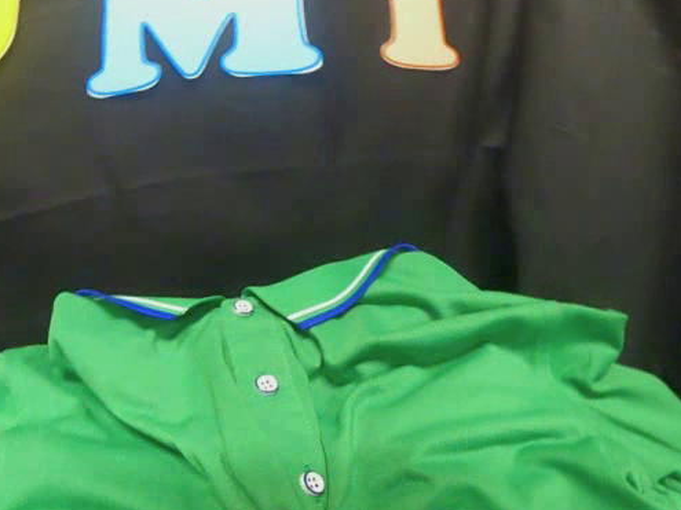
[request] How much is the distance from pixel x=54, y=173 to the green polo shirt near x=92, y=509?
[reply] About 625 mm
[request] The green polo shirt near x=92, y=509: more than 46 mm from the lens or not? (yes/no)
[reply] Yes
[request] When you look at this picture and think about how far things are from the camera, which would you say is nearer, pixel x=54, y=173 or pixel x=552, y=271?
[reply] Pixel x=54, y=173
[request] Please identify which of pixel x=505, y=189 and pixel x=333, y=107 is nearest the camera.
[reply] Pixel x=333, y=107
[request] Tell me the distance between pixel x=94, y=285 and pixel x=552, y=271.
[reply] About 794 mm
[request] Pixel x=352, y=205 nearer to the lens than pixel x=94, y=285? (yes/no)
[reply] No
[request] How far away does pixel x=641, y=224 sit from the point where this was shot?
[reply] About 639 mm
